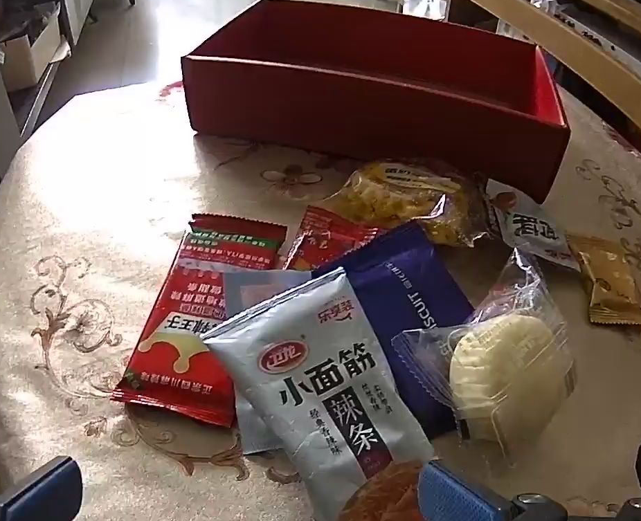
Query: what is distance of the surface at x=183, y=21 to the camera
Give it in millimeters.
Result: about 1386 mm
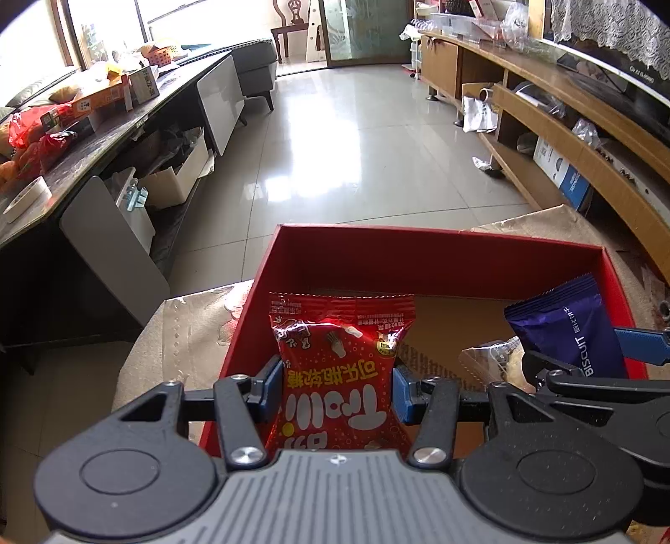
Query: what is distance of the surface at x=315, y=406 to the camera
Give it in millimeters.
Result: about 129 mm
